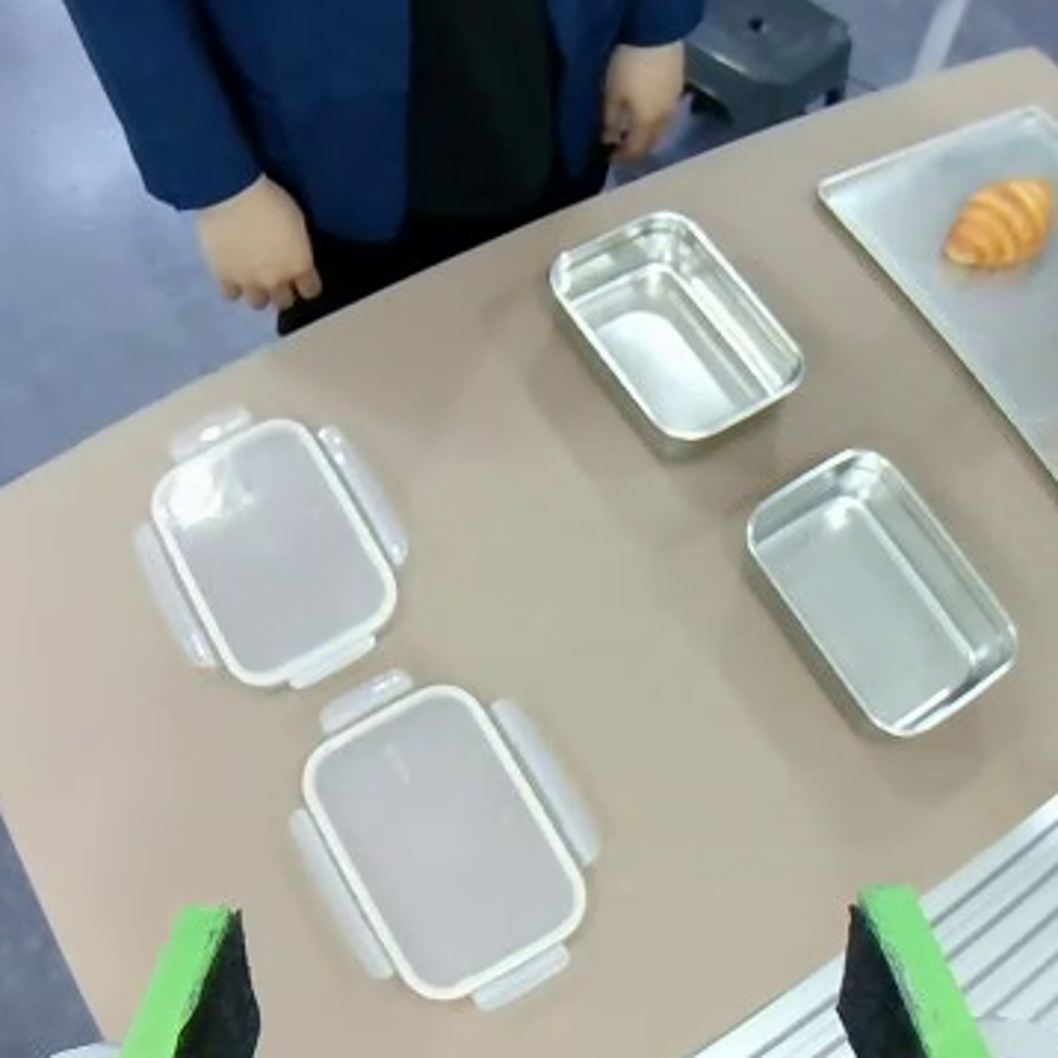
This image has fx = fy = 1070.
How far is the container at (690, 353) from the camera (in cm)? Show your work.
Actual span ≈ 18.0 cm
Opposite edges: (601, 236), (743, 421)
Span in the image = √((743 − 601)² + (421 − 236)²) = 233 px
Depth = focal length × actual span ÷ span in the image = 1070 × 18.0 ÷ 233 = 82.7 cm
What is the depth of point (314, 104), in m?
0.73
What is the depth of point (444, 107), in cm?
76.7
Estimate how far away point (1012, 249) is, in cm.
82.7
